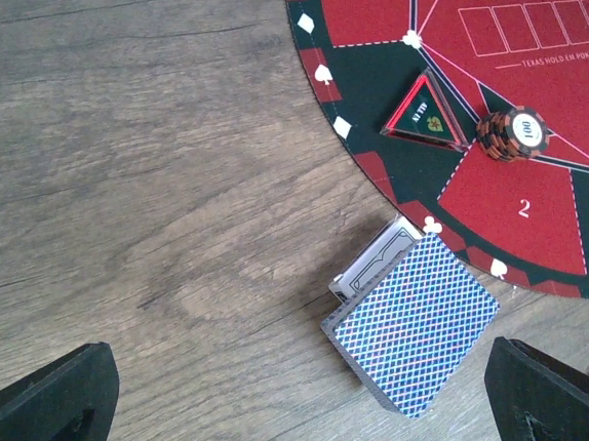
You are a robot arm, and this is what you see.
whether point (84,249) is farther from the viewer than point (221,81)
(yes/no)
No.
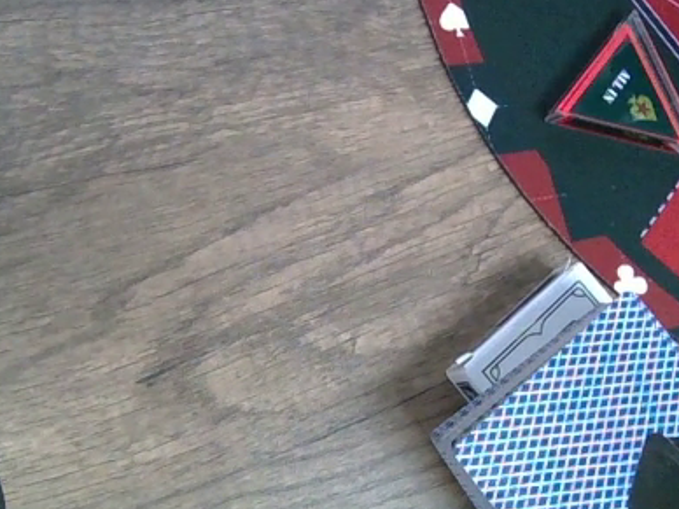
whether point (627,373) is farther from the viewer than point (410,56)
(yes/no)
No.
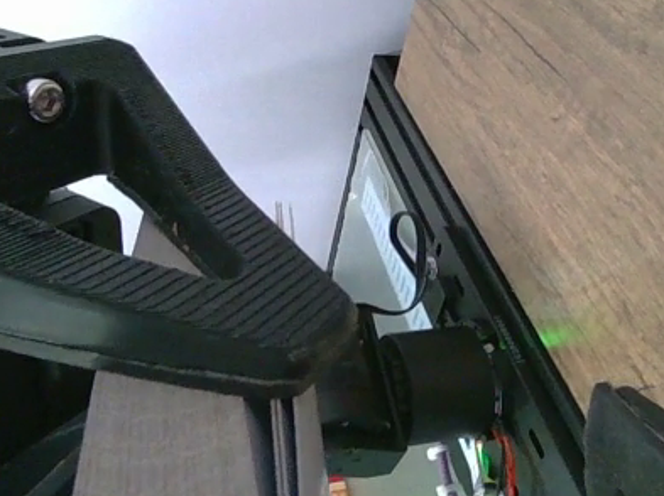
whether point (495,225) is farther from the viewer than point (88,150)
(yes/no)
Yes.
